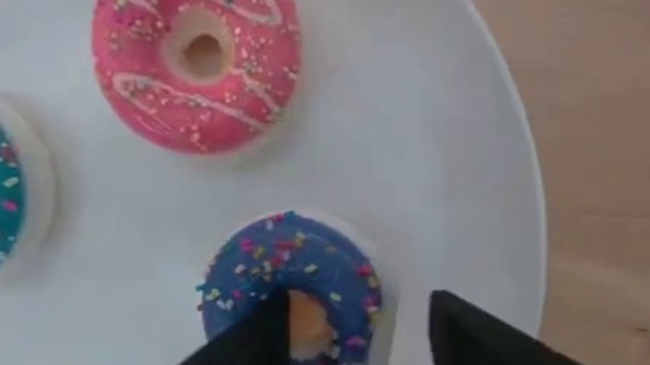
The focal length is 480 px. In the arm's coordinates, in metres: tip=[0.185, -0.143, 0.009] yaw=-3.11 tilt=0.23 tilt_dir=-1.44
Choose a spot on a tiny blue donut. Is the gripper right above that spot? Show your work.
Tiny blue donut: pixel (288, 251)
Going straight down, the gripper lands at: (370, 315)
Gap right in the image ≈ -0.018 m
Gap up in the image ≈ 0.017 m
Image right, in the arm's axes = (cos(yaw), sin(yaw)) = (cos(-3.11), sin(-3.11)) = (-1.000, -0.032)
Image up, in the arm's axes = (-sin(yaw), cos(yaw)) = (0.032, -1.000)
Move = gap right × image right + gap up × image up = -0.018 × (-1.000, -0.032) + 0.017 × (0.032, -1.000) = (0.019, -0.016) m
New position = tip + move = (0.185, -0.143) + (0.019, -0.016) = (0.204, -0.159) m
Length of the move = √(0.019² + (-0.016)²) = 0.025 m
Lined up (within 0.02 m)? 0.025 ≥ 0.02, so no
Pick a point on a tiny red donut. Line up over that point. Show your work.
Tiny red donut: pixel (197, 41)
Going straight down, the gripper lands at: (370, 315)
Gap right in the image ≈ -0.039 m
Gap up in the image ≈ 0.062 m
Image right, in the arm's axes = (cos(yaw), sin(yaw)) = (cos(-3.11), sin(-3.11)) = (-1.000, -0.032)
Image up, in the arm's axes = (-sin(yaw), cos(yaw)) = (0.032, -1.000)
Move = gap right × image right + gap up × image up = -0.039 × (-1.000, -0.032) + 0.062 × (0.032, -1.000) = (0.041, -0.061) m
New position = tip + move = (0.185, -0.143) + (0.041, -0.061) = (0.226, -0.204) m
Length of the move = √(0.041² + (-0.061)²) = 0.073 m
Lined up to begin with (within 0.02 m)? 0.073 ≥ 0.02, so no
